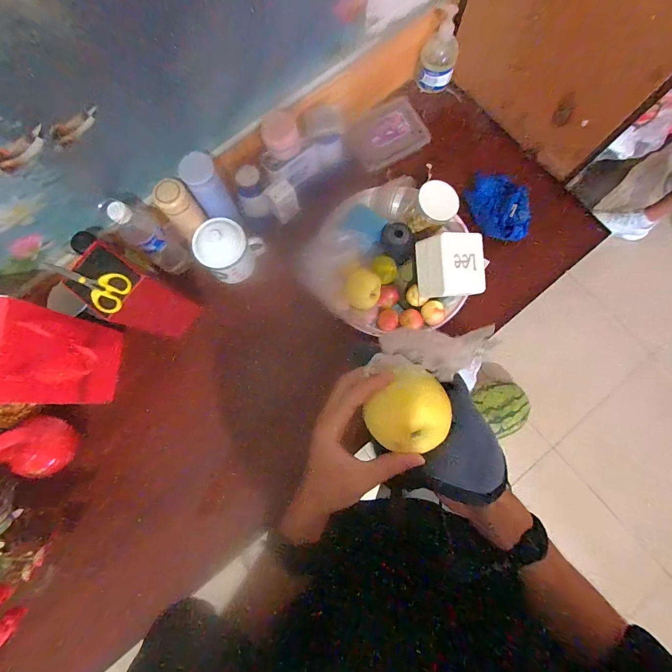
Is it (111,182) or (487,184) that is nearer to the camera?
(111,182)

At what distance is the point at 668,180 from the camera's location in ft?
5.08

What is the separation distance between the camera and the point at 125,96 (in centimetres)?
46.8

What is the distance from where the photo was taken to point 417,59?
797 mm

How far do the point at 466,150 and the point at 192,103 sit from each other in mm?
650

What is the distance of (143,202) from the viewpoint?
631 millimetres

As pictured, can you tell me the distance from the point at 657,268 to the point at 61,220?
7.250 ft

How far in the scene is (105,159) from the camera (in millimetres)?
524

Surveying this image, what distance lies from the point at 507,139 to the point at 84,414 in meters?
1.12

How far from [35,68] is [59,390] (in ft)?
1.47

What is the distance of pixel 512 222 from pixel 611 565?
64.00 inches

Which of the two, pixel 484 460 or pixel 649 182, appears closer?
pixel 484 460

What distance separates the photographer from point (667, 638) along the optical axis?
131.8cm

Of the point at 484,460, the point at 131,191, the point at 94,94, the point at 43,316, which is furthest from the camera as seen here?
the point at 131,191

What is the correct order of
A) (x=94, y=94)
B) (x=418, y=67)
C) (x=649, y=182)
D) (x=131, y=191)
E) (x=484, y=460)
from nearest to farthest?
(x=484, y=460) < (x=94, y=94) < (x=131, y=191) < (x=418, y=67) < (x=649, y=182)

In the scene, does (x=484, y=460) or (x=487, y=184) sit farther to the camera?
(x=487, y=184)

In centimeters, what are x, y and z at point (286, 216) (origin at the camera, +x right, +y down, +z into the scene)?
(-10.3, -24.8, 72.8)

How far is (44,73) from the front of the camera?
1.252 feet

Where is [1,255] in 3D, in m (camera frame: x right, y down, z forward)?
(-0.528, -0.126, 0.554)

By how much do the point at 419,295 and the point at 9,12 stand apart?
63.4 cm

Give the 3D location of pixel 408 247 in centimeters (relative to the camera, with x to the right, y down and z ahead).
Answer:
(14.8, -18.1, 72.0)

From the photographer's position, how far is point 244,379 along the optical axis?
2.731ft

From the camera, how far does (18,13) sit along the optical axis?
331mm
